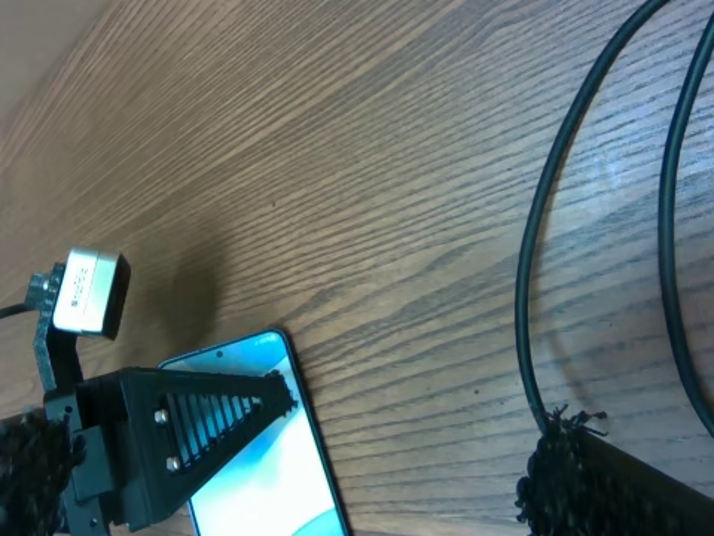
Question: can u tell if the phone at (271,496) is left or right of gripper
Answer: left

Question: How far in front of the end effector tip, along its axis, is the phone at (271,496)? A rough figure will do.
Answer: 127 mm

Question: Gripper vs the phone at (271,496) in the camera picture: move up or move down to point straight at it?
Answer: down

